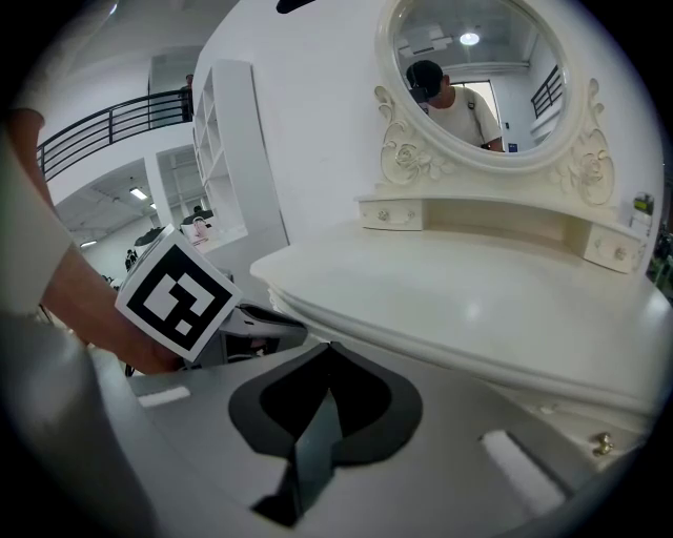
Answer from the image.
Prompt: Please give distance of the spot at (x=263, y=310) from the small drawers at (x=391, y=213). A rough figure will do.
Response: distance from the spot at (x=263, y=310) to the small drawers at (x=391, y=213) is roughly 0.34 m

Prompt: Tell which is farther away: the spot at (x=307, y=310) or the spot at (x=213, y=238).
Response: When the spot at (x=307, y=310) and the spot at (x=213, y=238) are compared by camera distance, the farther is the spot at (x=213, y=238).

